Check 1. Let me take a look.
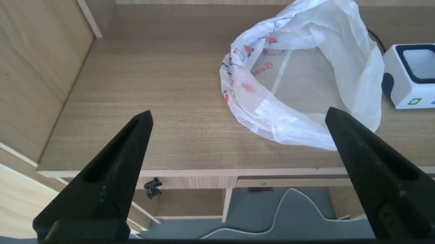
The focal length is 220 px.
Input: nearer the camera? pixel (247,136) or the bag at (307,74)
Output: pixel (247,136)
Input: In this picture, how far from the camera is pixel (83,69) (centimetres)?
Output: 43.8
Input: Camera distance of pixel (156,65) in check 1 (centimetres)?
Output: 45.0
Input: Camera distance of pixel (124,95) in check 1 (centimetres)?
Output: 40.7
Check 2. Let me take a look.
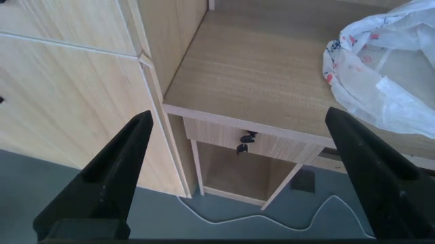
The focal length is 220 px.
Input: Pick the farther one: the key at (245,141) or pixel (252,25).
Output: pixel (252,25)
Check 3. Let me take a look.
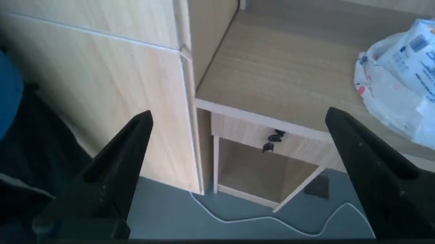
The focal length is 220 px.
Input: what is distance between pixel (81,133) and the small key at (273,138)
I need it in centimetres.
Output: 61.9
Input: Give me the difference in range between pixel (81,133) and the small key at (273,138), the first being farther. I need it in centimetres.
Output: 27.5
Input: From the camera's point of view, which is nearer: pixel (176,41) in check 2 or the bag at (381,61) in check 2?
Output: pixel (176,41) in check 2
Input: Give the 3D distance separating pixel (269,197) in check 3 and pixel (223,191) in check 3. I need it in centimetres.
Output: 20.5
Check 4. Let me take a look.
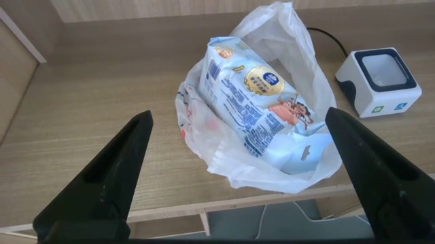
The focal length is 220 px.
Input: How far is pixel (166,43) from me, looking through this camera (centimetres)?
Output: 48.8
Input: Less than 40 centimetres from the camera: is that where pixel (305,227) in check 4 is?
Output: nope
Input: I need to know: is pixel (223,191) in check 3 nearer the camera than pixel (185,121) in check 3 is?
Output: nope
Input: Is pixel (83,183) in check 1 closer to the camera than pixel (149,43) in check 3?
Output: yep
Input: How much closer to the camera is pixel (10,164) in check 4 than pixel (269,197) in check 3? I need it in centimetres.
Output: 53.8
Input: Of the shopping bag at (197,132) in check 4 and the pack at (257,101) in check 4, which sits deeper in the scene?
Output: shopping bag
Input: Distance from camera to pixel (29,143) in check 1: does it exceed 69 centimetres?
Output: nope
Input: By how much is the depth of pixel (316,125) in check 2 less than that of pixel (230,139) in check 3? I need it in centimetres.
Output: 13.3
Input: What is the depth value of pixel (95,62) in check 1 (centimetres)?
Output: 44.7
